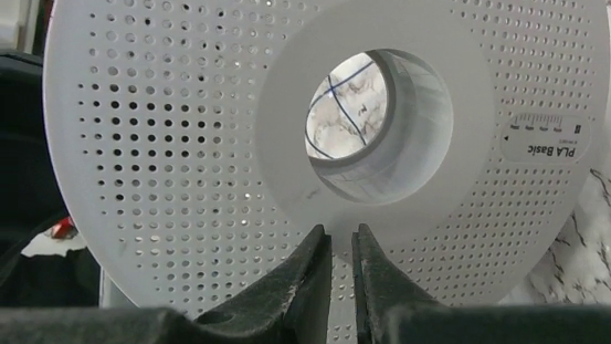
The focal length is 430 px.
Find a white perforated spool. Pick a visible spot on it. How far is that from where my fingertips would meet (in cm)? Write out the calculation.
Where the fingertips would meet: at (340, 235), depth ~ 14.9 cm
White perforated spool: at (200, 22), depth ~ 11.9 cm
Forward = object depth - fingertip depth = 11.9 - 14.9 = -3.0 cm
Right of the fingertips ~ -3.7 cm
Down from the fingertips ~ -6.2 cm
Straight-line distance = sqrt(forward**2 + right**2 + down**2) = sqrt((-3.0)**2 + (-3.7)**2 + (-6.2)**2) = 7.8 cm
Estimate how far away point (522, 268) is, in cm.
19.0
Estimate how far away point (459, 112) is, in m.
0.155
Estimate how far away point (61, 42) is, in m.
0.110
